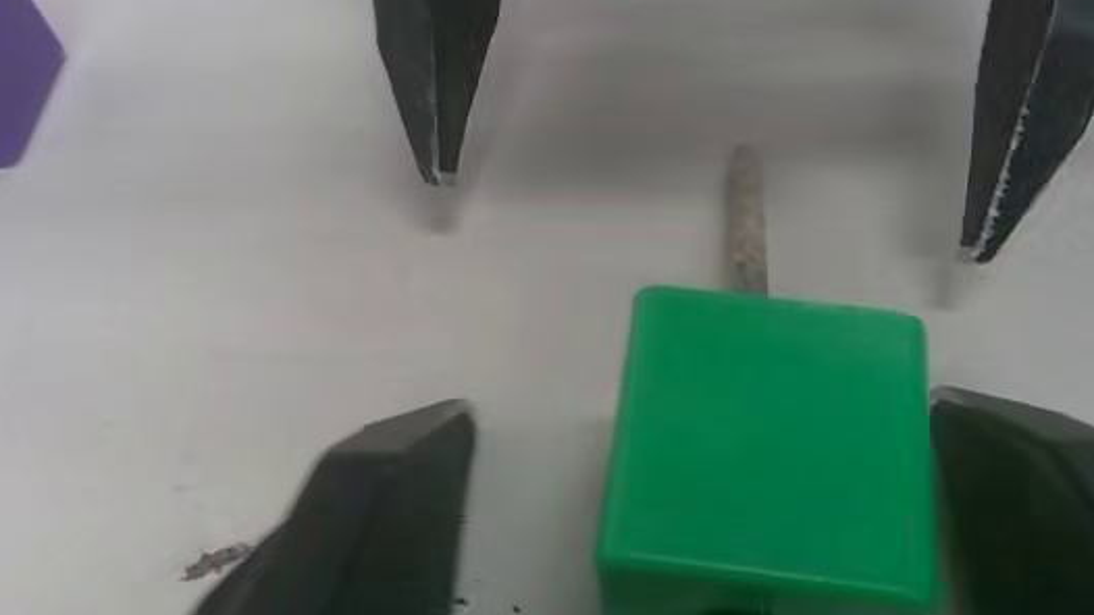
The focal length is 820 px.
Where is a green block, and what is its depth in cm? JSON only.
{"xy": [770, 520], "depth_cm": 7.0}
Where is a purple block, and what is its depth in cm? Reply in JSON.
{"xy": [13, 48], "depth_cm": 13.1}
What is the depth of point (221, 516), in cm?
9.7
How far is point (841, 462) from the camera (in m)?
0.073
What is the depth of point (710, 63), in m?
0.143
